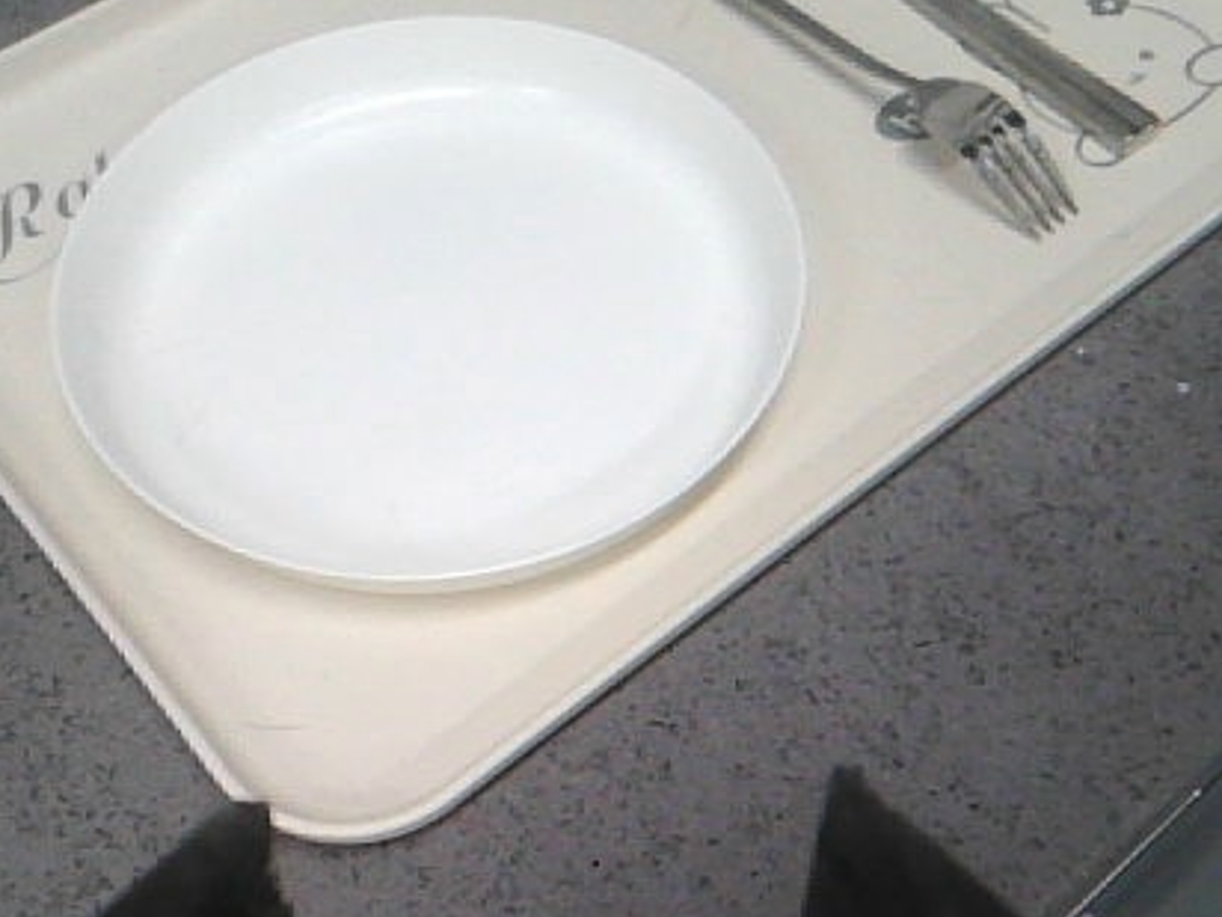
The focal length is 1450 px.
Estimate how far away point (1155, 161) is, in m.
0.390
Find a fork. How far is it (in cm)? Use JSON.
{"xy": [959, 117], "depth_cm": 39.4}
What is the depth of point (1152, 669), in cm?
31.2
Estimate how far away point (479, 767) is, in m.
0.300
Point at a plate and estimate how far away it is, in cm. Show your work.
Location: (431, 298)
Edge pixels: (54, 302), (802, 302)
Size in pixels = 802 - 54 = 748 px
Actual size ≈ 18.3 cm
Depth = focal length * actual size / size in pixels = 1450 * 18.3 / 748 = 35.5 cm
